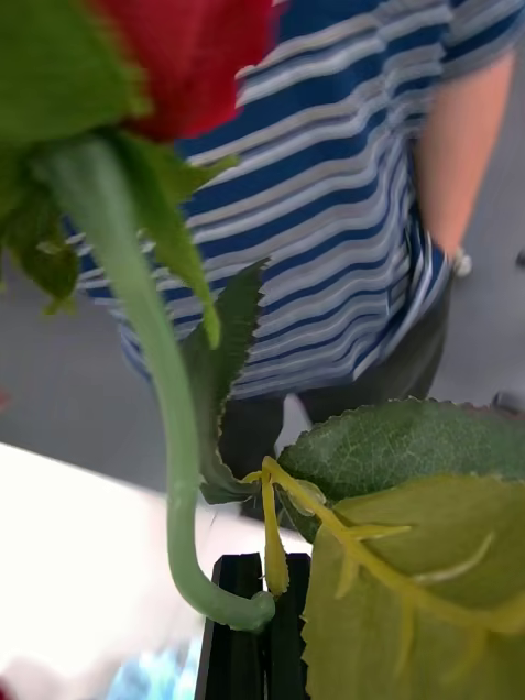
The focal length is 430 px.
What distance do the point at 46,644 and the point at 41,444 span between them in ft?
3.806

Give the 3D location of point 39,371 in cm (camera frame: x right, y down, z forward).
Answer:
(-86.9, 8.3, 166.3)

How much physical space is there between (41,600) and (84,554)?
59 millimetres

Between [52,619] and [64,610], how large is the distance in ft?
0.045

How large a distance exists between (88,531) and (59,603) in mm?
76

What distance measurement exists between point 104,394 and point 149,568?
1181 mm

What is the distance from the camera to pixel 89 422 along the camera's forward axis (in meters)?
1.487

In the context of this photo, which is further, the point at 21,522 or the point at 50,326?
the point at 50,326

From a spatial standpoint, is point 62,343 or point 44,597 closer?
point 44,597

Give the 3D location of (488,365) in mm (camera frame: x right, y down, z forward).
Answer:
(732, 52, 1405)

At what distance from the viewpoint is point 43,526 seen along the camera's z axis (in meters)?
0.510

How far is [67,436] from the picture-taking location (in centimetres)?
146.5

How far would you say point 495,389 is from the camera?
1354 mm

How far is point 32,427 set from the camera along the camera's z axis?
4.935 feet

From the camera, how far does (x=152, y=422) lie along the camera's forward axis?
4.772 feet

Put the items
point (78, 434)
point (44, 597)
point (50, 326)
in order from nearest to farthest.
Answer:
point (44, 597)
point (78, 434)
point (50, 326)

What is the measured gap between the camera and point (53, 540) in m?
0.497

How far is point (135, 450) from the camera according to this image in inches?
55.09

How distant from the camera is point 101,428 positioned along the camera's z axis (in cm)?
146.5

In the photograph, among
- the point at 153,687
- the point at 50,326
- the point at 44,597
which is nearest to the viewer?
the point at 153,687

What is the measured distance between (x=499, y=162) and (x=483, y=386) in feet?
4.034

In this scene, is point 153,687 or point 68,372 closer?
point 153,687

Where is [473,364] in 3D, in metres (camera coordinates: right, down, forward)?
(0.690, 0.048, 1.416)
